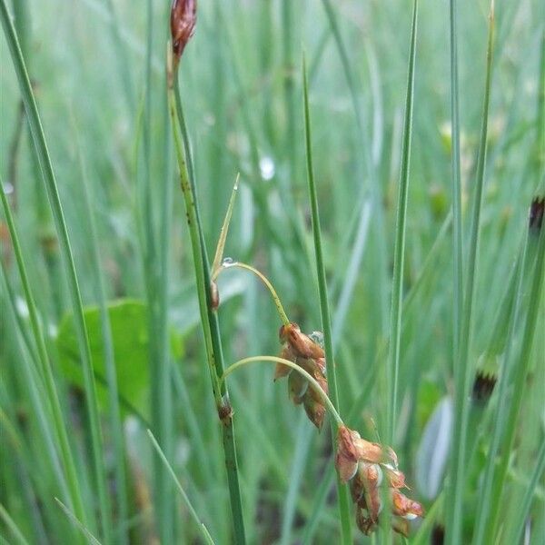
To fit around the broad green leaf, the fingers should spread 2 cm.
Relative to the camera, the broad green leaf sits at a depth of 25 cm.
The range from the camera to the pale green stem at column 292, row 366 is 14 cm.
